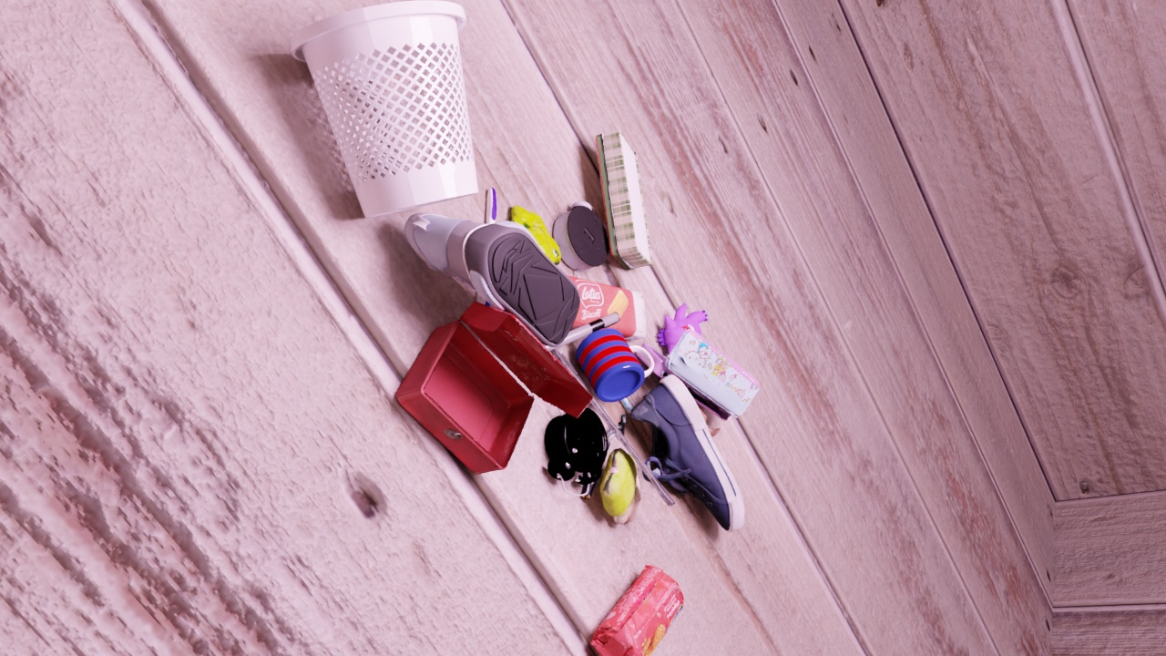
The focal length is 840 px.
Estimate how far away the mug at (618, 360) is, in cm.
119.5
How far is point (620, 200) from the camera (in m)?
1.309
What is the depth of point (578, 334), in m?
1.172
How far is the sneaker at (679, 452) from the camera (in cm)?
129.2
